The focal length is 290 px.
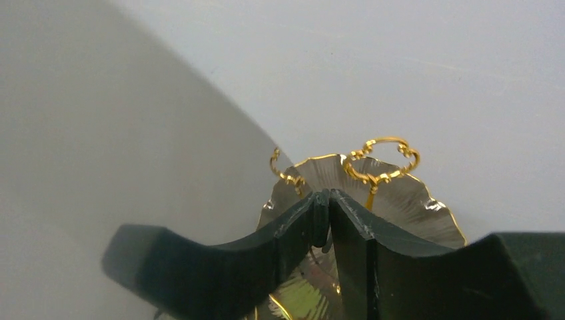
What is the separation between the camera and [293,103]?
18.25 inches

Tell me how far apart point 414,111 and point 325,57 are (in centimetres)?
13.7

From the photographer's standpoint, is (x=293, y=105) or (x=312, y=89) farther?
(x=293, y=105)

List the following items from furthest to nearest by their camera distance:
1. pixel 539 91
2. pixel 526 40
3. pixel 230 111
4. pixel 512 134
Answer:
1. pixel 230 111
2. pixel 512 134
3. pixel 539 91
4. pixel 526 40

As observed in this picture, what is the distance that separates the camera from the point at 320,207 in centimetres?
13.2

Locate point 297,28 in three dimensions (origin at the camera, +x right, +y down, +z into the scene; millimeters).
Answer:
(13, -170, 376)

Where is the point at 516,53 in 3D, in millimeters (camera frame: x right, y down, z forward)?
(229, -106, 286)

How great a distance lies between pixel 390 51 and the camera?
1.118ft

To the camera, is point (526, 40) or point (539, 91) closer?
point (526, 40)

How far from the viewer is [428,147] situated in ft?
1.32

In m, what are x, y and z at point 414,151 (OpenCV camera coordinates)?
(0.176, -0.010, 0.403)

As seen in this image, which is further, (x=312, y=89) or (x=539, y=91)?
(x=312, y=89)

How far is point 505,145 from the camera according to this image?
0.35 meters

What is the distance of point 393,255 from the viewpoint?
0.07 m

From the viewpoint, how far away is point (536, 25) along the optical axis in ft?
0.87

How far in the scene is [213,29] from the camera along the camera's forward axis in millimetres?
438

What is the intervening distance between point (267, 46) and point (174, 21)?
174mm

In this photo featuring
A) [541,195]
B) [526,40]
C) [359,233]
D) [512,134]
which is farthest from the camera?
[541,195]

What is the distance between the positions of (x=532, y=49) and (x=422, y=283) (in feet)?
1.09

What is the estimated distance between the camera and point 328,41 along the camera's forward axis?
368 millimetres

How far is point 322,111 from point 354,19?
14.5 centimetres

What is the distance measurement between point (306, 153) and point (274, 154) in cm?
7.2

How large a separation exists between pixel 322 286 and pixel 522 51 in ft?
1.05
